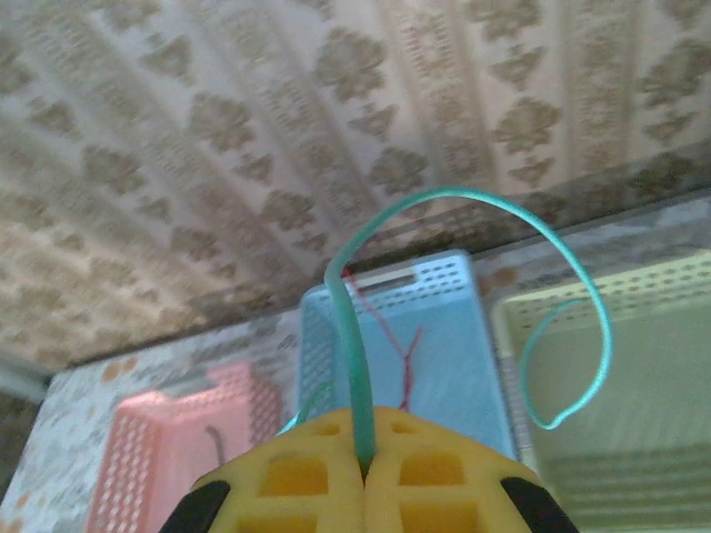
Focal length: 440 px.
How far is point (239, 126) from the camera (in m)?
0.43
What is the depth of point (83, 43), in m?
0.36
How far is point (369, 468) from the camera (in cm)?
6.7
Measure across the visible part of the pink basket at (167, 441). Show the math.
Actual size ≈ 23.5 cm
Edges: (92, 505), (252, 373)
Size in pixels = √((252 − 92)² + (505 − 373)²) = 207 px
